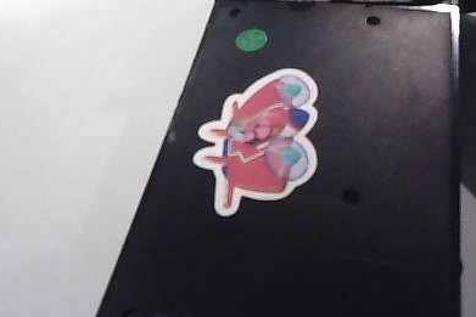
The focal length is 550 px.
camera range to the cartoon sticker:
0.149 m.
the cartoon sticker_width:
0.035 m.
